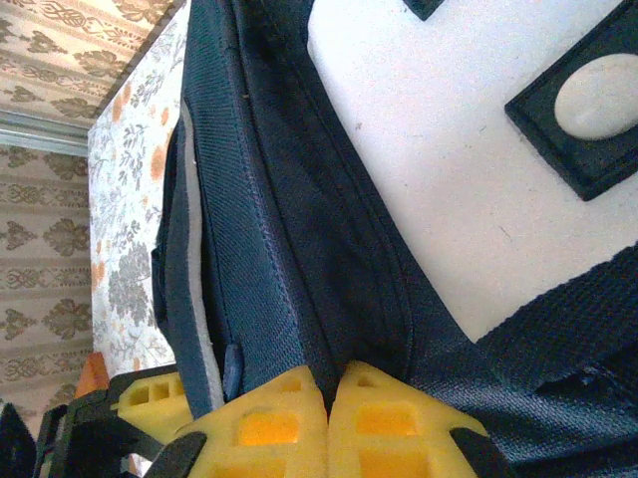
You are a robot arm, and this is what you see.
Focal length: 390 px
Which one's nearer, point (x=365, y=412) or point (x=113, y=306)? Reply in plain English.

Should be point (x=365, y=412).

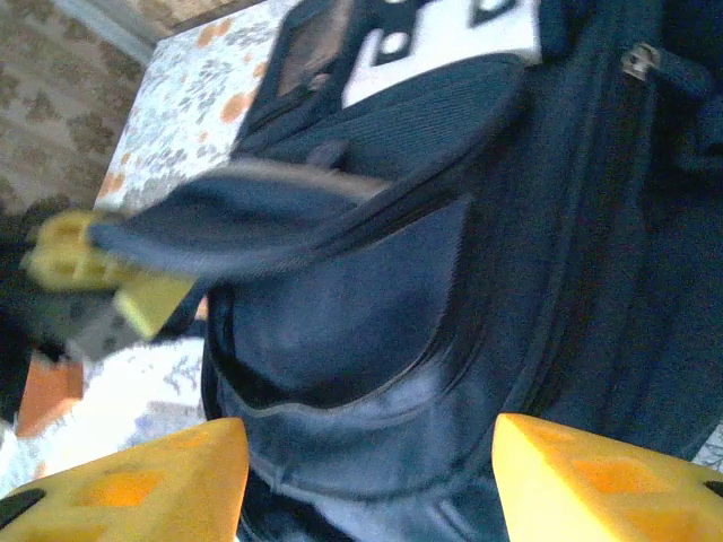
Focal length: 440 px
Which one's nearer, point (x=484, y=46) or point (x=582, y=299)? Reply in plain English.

Should be point (x=582, y=299).

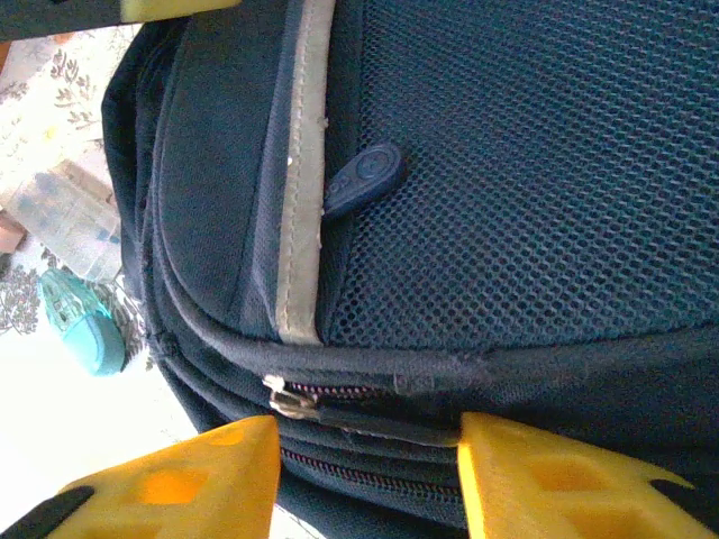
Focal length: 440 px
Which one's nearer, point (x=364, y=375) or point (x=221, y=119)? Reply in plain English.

Should be point (x=364, y=375).

